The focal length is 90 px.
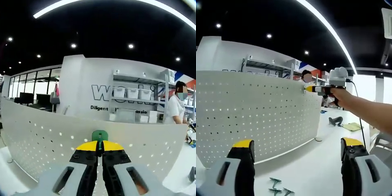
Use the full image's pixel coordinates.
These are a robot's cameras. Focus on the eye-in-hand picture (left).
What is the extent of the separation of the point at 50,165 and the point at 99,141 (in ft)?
0.572

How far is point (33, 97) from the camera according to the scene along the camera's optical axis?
240.8cm

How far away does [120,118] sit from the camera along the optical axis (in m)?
2.008

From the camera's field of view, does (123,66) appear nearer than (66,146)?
No

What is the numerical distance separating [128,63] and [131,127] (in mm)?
2844

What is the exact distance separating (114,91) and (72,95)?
48.88 inches

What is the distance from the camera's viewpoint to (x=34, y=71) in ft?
11.860

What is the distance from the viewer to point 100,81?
262.3 centimetres

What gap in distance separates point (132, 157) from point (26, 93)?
3.028 metres

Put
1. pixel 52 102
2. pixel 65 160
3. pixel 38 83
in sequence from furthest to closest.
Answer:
pixel 38 83, pixel 52 102, pixel 65 160

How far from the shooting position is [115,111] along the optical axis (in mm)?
2473

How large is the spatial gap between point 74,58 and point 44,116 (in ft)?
9.334

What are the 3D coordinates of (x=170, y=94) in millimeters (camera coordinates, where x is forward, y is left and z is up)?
(1980, -2242, 145)

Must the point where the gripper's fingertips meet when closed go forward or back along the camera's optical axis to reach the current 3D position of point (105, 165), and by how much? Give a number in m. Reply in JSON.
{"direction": "back", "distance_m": 0.070}

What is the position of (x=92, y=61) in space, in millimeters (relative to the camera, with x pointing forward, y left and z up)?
(2701, 174, 1205)

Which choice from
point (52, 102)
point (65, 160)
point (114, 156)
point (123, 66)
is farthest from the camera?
point (123, 66)

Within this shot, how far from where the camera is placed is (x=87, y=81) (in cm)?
268.0

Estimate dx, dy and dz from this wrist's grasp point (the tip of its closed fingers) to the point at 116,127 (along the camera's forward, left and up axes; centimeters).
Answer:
(0.4, -1.5, 1.3)

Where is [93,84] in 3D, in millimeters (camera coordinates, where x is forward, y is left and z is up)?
(2647, 133, 423)

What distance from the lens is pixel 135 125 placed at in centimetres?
12.5

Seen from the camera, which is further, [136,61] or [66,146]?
[136,61]

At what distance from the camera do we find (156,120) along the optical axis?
185.0 cm

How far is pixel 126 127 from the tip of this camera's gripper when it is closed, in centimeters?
3.3

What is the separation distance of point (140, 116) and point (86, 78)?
6.452ft

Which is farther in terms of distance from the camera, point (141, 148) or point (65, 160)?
point (65, 160)

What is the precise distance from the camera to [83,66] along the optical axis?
268.3cm

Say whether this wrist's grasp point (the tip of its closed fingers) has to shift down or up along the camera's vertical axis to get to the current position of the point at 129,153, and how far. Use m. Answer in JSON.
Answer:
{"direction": "down", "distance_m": 0.039}
